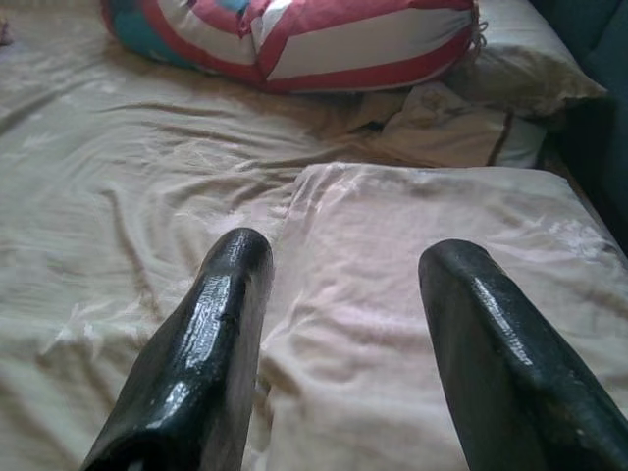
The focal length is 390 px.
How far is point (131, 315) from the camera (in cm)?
44.6
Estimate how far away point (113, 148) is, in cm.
68.8
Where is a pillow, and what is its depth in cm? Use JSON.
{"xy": [524, 73], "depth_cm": 71.0}
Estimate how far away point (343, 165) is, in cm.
56.8
